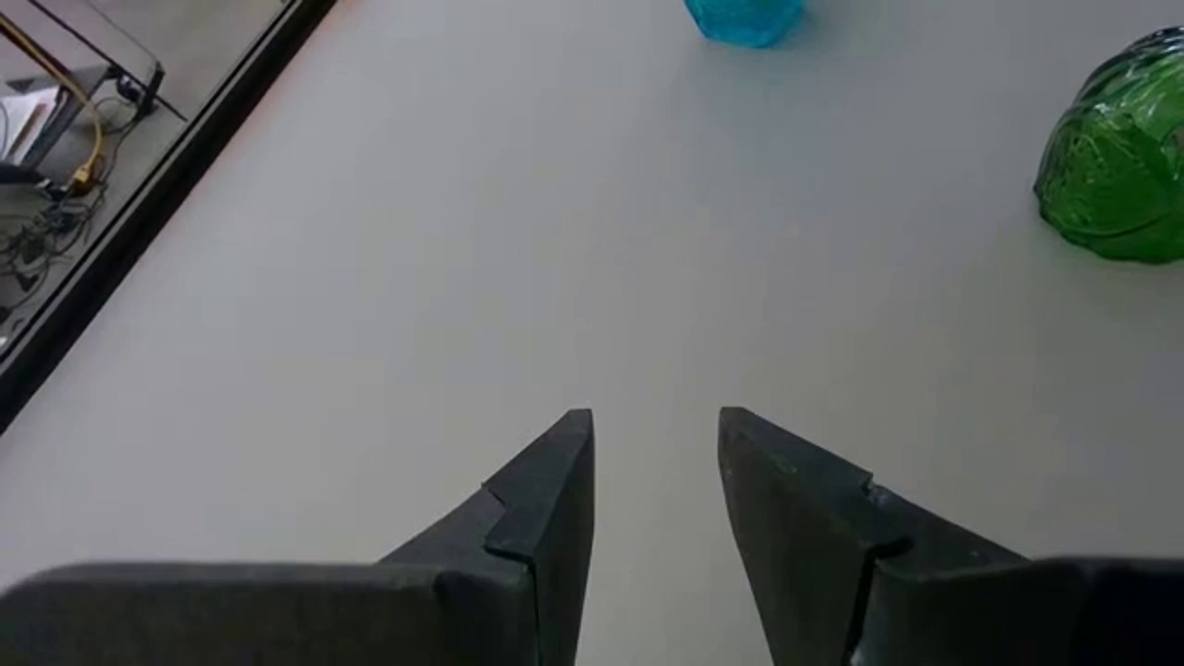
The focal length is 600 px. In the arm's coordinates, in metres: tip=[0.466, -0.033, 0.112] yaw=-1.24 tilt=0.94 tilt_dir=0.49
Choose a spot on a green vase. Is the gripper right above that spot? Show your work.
Green vase: at (1120, 158)
Spot straight below the gripper: (699, 572)
Gap right in the picture: about 0.151 m
Gap up in the picture: about 0.110 m
Picture right, in the arm's axes = (cos(yaw), sin(yaw)) = (cos(-1.24), sin(-1.24)) = (0.325, -0.946)
Picture up, in the arm's axes = (-sin(yaw), cos(yaw)) = (0.946, 0.325)
Move = gap right * picture right + gap up * picture up = 0.151 * (0.325, -0.946) + 0.110 * (0.946, 0.325) = (0.153, -0.107) m
New position = tip + move = (0.466, -0.033) + (0.153, -0.107) = (0.619, -0.140) m
Length of the move = sqrt(0.153^2 + (-0.107)^2) = 0.187 m
Lined up (within 0.02 m)? 0.187 >= 0.02, so no
